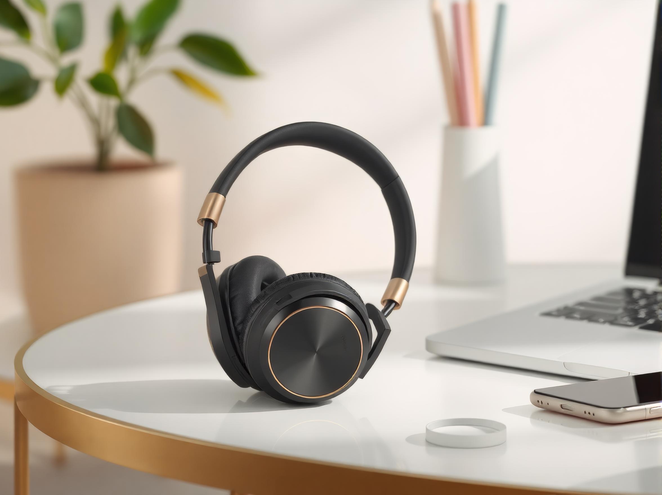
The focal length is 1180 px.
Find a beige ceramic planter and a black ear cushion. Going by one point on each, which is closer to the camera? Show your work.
Beige ceramic planter: at (96, 237), depth ≈ 164.4 cm
Black ear cushion: at (277, 288), depth ≈ 72.5 cm
Depths: 72.5 < 164.4
Answer: black ear cushion
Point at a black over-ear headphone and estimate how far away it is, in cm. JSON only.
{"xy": [301, 306], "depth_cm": 71.5}
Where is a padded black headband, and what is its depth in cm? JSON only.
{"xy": [347, 152], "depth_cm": 78.1}
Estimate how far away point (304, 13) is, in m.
1.914
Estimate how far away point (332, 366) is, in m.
0.723
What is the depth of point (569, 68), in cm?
180.2
